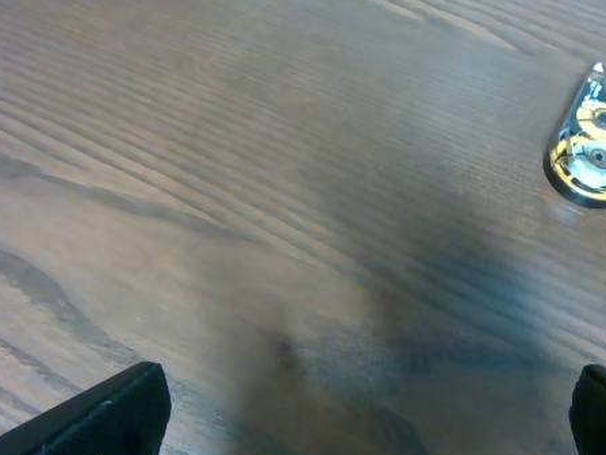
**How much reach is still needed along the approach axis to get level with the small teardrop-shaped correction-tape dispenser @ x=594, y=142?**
0.15 metres

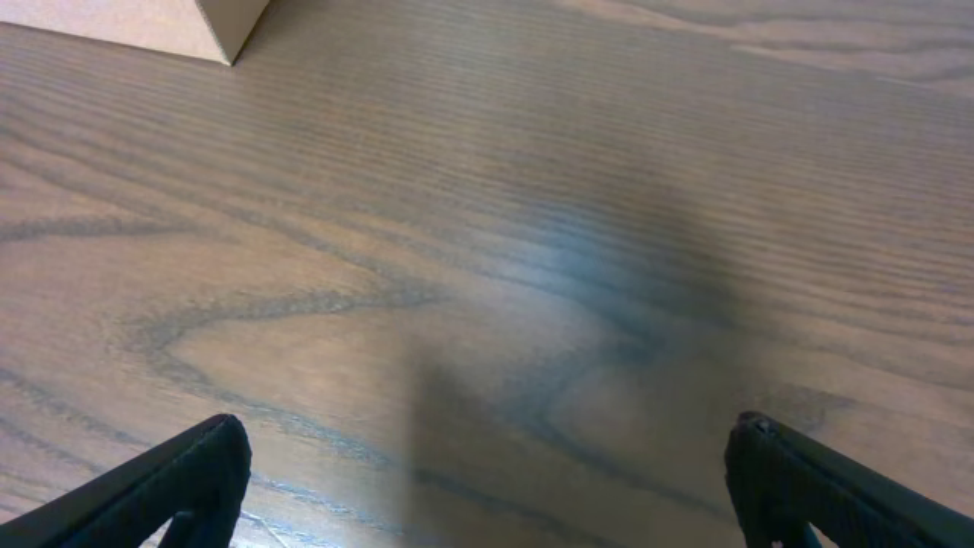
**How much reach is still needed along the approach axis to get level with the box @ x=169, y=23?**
0.17 metres

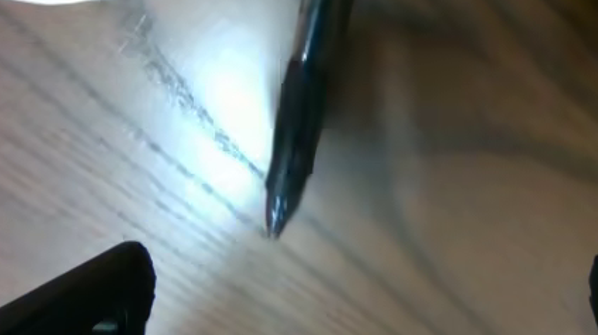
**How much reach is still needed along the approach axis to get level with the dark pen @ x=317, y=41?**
0.05 metres

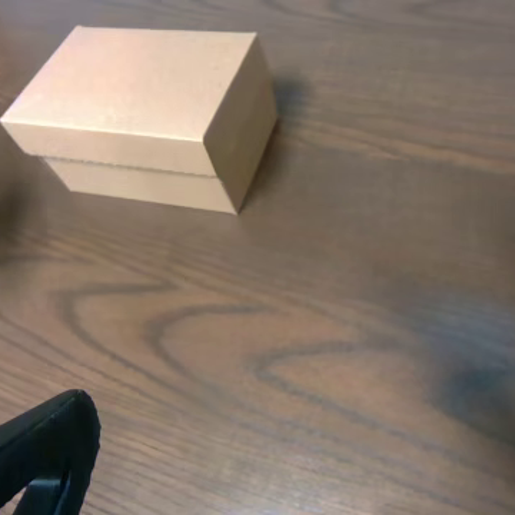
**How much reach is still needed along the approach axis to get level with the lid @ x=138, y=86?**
0.34 metres

